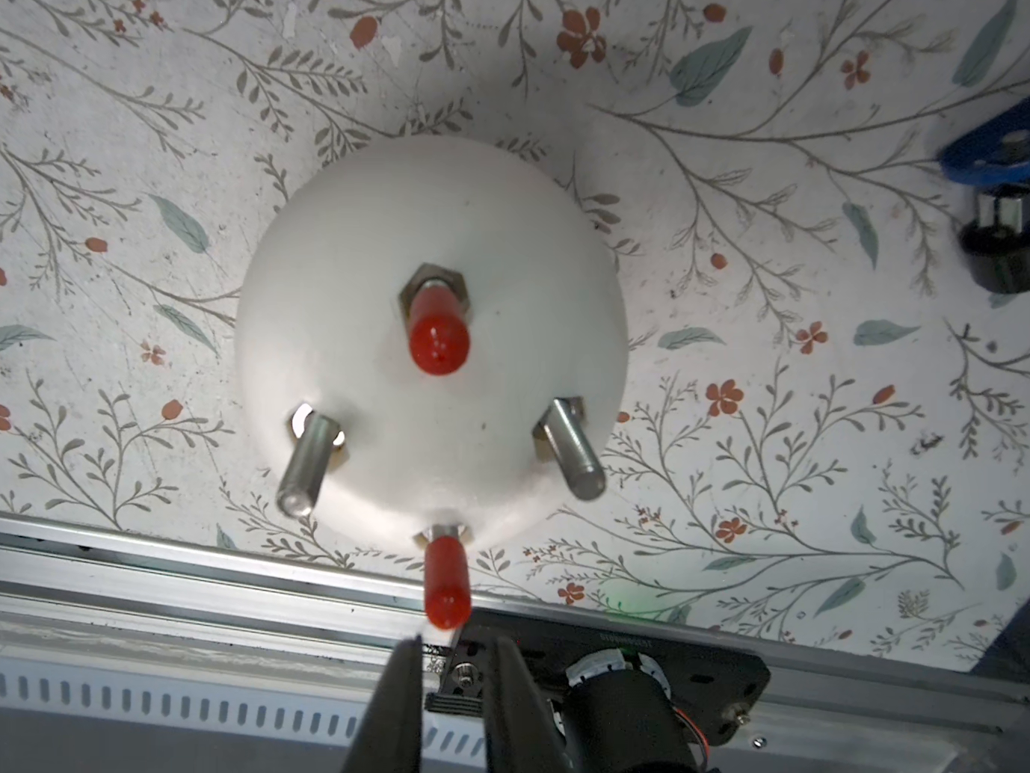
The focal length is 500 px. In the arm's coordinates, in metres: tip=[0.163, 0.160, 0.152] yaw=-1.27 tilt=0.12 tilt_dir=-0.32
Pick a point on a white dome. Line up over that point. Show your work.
White dome: at (353, 316)
Where the gripper would land: (459, 622)
Error right in the image ≈ -0.022 m
Error up in the image ≈ 0.055 m
Image right, in the arm's axes = (cos(yaw), sin(yaw)) = (cos(-1.27), sin(-1.27)) = (0.296, -0.955)
Image up, in the arm's axes = (-sin(yaw), cos(yaw)) = (0.955, 0.296)
Move = error right × image right + error up × image up = -0.022 × (0.296, -0.955) + 0.055 × (0.955, 0.296) = (0.046, 0.037) m
Goal = tip + move = (0.163, 0.160) + (0.046, 0.037) = (0.209, 0.197) m
Distance to move = √(0.046² + 0.037²) = 0.059 m
Lined up to begin with (within 0.02 m)? 0.059 ≥ 0.02, so no
